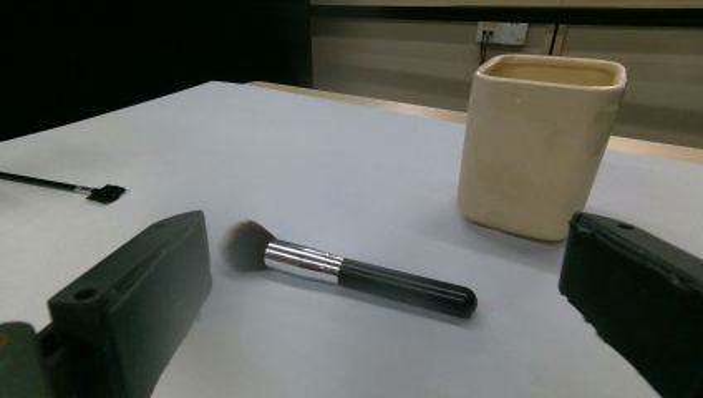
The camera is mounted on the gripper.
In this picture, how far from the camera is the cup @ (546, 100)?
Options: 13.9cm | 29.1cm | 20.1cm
20.1cm
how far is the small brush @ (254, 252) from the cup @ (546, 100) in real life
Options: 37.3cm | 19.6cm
19.6cm
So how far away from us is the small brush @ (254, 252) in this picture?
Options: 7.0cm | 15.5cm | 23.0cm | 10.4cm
23.0cm
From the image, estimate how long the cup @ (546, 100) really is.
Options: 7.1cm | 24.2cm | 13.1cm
13.1cm
